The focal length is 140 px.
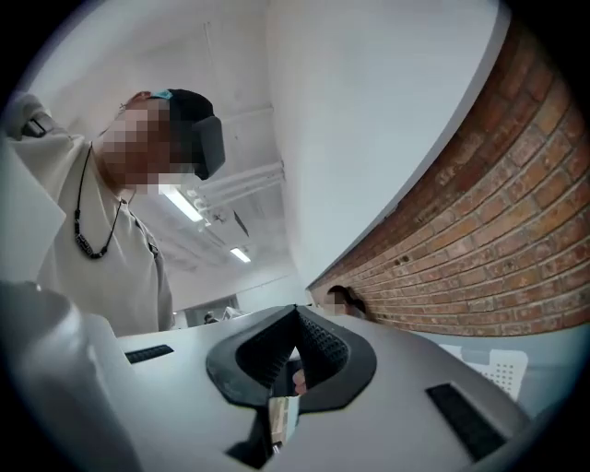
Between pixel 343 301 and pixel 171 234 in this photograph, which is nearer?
pixel 343 301

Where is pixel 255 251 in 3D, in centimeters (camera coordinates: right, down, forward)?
(-136.9, 42.1, 474.0)

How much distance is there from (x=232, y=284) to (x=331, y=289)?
4.602 meters

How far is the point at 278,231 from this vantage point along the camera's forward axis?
13.476 feet

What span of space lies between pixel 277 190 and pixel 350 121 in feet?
7.357

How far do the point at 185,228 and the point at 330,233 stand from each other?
3402 millimetres

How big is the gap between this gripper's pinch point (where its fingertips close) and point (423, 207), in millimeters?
619

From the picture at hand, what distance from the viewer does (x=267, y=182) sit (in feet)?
6.149

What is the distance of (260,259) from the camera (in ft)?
17.191

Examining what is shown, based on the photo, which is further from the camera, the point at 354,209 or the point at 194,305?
the point at 194,305

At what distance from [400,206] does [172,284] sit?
22.346 feet

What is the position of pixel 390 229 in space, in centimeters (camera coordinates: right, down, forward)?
(48.6, -5.1, 63.3)

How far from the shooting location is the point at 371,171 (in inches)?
18.82

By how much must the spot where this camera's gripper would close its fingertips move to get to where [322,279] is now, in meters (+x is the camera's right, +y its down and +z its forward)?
(0.492, 0.680, 2.330)

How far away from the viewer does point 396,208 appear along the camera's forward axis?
55.2cm

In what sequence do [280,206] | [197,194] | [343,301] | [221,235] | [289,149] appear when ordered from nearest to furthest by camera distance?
[343,301]
[289,149]
[197,194]
[221,235]
[280,206]

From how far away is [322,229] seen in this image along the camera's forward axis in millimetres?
1238

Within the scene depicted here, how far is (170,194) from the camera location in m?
1.419

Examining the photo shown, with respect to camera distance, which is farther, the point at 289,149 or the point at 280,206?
the point at 280,206

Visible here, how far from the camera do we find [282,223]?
147.72 inches

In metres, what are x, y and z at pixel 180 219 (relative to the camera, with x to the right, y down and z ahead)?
(-2.520, -0.424, 2.546)

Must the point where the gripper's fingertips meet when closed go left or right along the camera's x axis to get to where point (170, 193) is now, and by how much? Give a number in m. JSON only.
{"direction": "left", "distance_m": 1.617}

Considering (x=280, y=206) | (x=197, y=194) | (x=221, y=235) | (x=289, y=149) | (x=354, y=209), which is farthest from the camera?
(x=280, y=206)

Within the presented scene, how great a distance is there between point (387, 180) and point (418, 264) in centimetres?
41.5

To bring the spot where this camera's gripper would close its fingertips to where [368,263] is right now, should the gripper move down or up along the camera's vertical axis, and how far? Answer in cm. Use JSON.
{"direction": "down", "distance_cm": 11.9}

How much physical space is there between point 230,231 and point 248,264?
278.9 cm

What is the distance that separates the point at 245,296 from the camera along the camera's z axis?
15.413ft
